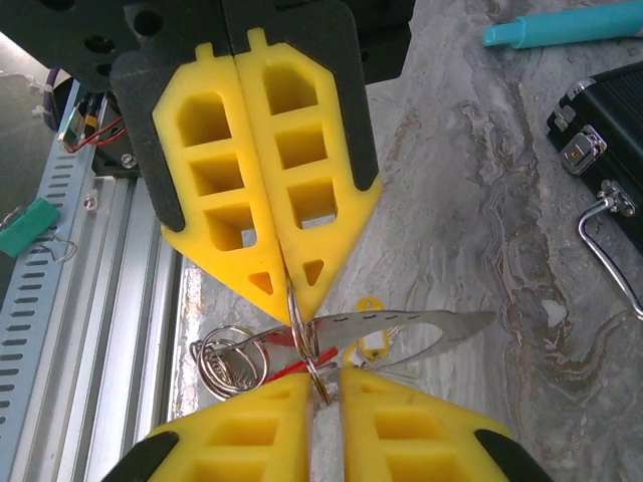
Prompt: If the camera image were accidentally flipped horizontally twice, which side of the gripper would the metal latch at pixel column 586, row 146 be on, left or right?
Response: Right

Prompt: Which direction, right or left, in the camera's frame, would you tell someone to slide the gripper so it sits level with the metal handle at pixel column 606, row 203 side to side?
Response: Right

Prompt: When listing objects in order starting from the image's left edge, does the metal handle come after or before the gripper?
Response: After

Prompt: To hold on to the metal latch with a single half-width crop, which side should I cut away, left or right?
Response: Left

